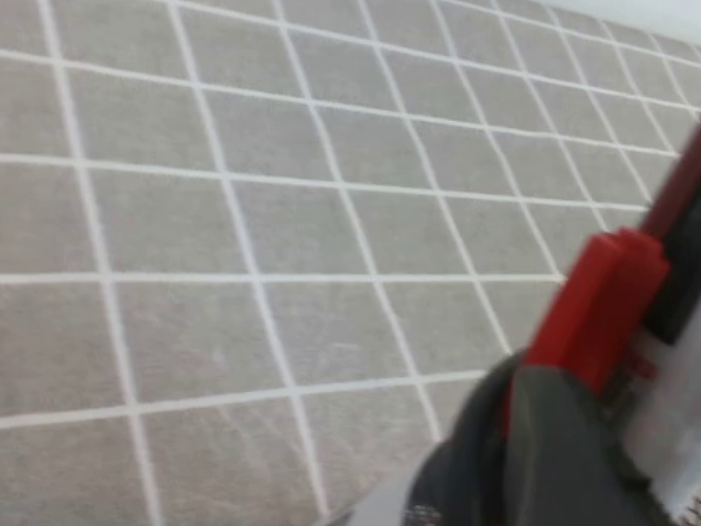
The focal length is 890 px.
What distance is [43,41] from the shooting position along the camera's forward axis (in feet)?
0.930

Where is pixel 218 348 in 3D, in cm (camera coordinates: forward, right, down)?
(25.4, -3.8, 2.4)

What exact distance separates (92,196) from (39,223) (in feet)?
0.065

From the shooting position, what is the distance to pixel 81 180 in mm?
261

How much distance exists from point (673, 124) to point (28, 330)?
39.5 centimetres

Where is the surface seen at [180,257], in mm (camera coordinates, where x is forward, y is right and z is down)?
(265, -51, -2)

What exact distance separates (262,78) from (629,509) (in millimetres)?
275

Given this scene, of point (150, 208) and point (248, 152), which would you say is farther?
point (248, 152)

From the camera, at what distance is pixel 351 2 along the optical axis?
390mm

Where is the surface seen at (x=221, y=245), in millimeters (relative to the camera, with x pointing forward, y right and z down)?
(276, -40, -5)

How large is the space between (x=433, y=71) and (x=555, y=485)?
332mm

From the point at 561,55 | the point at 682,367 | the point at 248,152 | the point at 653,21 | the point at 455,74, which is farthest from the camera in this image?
the point at 653,21

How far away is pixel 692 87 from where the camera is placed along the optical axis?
548 millimetres

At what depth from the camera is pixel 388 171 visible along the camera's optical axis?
341 millimetres

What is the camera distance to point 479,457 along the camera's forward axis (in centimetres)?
14.4

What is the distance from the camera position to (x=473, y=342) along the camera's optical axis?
0.314 metres

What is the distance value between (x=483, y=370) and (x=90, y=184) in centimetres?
14.4

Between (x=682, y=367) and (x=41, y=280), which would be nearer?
(x=682, y=367)

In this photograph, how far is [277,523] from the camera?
234 millimetres

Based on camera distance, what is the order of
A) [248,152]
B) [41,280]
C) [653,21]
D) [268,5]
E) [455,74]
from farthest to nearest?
[653,21] > [455,74] > [268,5] > [248,152] > [41,280]

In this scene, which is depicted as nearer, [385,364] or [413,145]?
[385,364]

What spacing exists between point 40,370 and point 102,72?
11.2 centimetres

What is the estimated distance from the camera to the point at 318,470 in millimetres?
250
